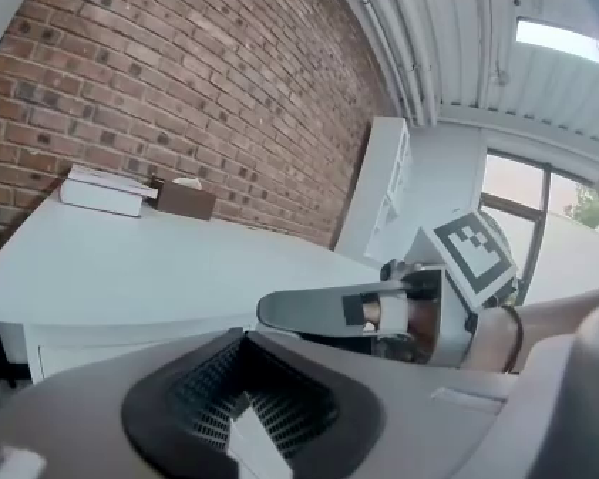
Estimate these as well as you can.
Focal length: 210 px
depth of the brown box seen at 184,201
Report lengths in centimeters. approx. 59.5 centimetres
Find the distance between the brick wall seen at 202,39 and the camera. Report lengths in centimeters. approx. 54.0 centimetres
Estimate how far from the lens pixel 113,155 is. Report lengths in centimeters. approx. 46.3 centimetres
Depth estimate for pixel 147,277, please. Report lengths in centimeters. approx. 19.0 centimetres
